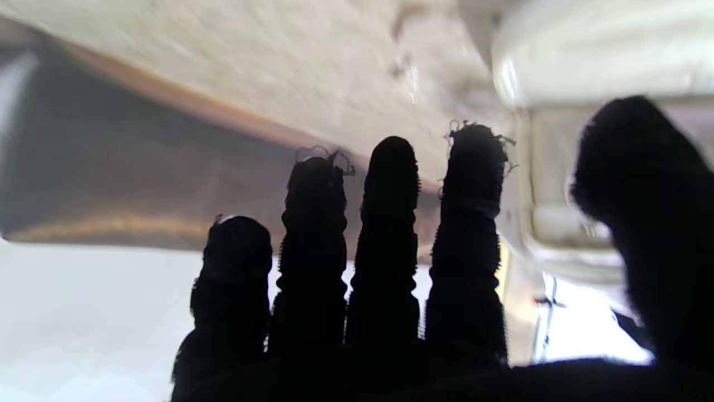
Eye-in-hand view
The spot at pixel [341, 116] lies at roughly 0.407 metres from the camera.
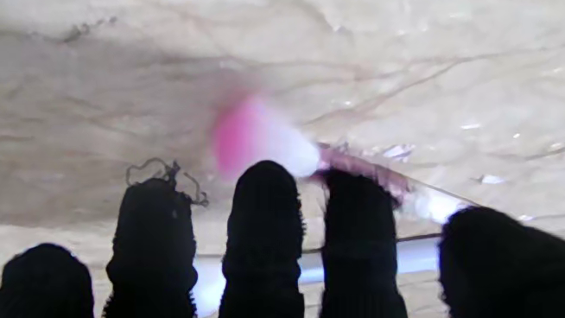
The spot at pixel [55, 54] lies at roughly 0.112 metres from the camera.
